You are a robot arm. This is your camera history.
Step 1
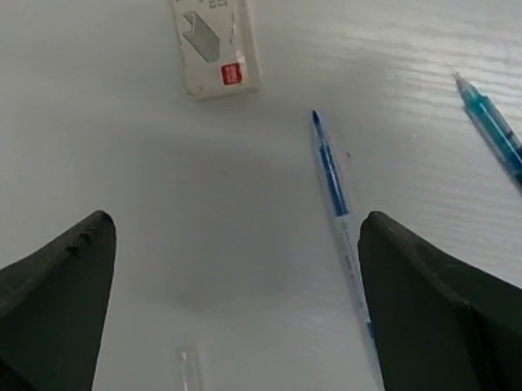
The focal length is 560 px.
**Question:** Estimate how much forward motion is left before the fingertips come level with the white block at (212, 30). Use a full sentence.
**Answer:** In the pointing direction, the distance still to close between the jaws and the white block at (212, 30) is 4.2 in.

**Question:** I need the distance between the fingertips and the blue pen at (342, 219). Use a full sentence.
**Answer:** The distance from the fingertips to the blue pen at (342, 219) is 4.0 in.

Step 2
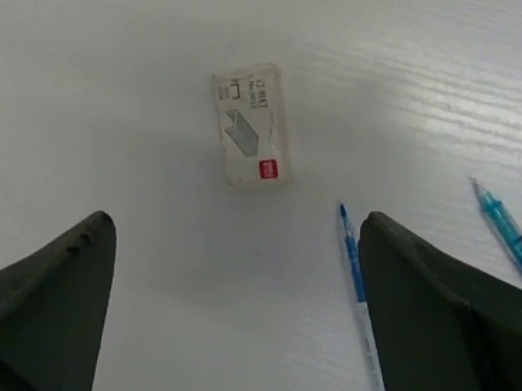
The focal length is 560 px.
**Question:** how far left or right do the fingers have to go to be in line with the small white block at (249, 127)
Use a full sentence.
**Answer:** Seen from the wrist camera, the small white block at (249, 127) is offset from the fingertips by 0.2 in right.

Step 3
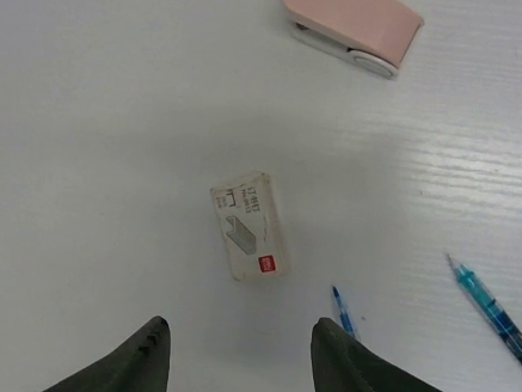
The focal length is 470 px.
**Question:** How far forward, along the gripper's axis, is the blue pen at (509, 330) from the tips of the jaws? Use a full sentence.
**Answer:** The gripper's remaining advance to be level with the blue pen at (509, 330) is 1.7 in.

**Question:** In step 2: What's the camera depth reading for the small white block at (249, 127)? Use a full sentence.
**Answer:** The depth of the small white block at (249, 127) is 10.0 in.

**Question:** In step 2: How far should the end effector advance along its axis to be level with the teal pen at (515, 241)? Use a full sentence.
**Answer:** The teal pen at (515, 241) lies ahead of the gripper tips, along the gripper axis, by 1.7 in.

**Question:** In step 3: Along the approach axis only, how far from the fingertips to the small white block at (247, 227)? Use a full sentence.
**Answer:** The fingertips would come level with the small white block at (247, 227) after a forward move of 3.7 in.

